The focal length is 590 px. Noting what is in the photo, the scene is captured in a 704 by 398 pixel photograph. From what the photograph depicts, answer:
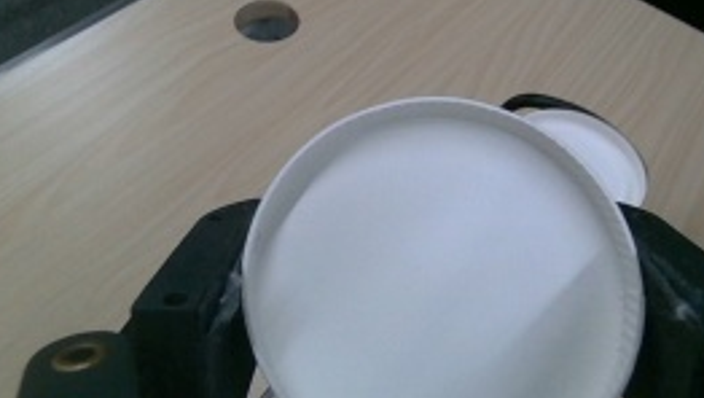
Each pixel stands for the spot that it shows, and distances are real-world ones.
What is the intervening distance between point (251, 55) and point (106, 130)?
11.6 cm

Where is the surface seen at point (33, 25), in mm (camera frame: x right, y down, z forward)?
(-735, -401, 1366)

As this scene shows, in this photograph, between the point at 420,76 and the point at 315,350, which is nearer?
the point at 315,350

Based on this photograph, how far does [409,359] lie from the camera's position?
0.08 m

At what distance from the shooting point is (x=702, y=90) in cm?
44.4

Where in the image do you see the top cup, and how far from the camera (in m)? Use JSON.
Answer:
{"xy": [442, 291], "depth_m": 0.081}

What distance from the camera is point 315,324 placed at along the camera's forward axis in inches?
3.14

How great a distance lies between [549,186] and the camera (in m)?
0.08

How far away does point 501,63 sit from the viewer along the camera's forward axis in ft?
1.45

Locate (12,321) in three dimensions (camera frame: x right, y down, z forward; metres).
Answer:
(-0.176, 0.064, 0.305)

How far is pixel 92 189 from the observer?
355 millimetres

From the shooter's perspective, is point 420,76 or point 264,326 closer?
point 264,326

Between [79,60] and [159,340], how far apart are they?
399mm

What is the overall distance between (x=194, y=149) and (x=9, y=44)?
120.2 cm

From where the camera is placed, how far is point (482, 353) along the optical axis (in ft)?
0.26

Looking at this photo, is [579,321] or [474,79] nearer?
[579,321]

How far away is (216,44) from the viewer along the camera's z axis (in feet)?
1.42

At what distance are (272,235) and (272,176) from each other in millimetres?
289
